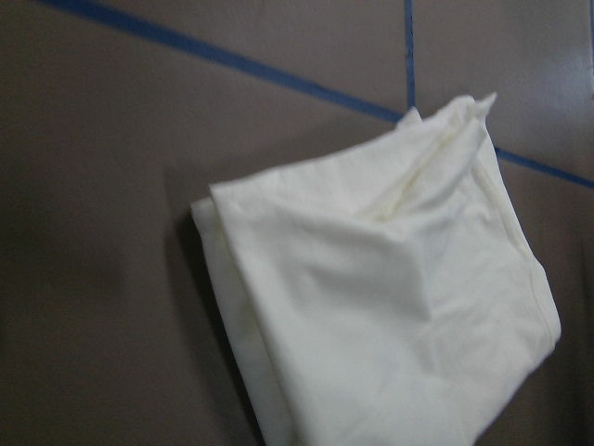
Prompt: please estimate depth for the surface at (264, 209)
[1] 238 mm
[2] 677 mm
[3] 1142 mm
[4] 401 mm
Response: 1

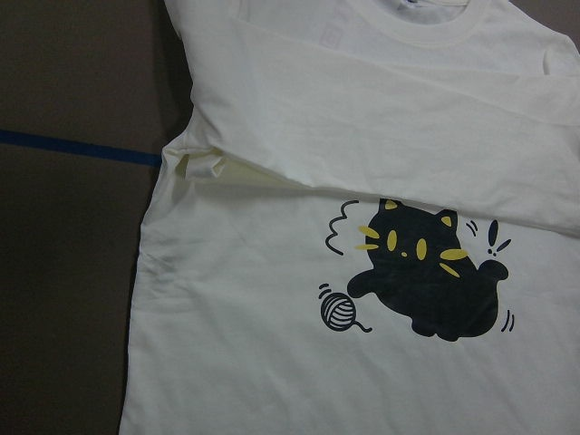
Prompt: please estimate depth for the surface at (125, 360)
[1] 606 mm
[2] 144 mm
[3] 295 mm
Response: 3

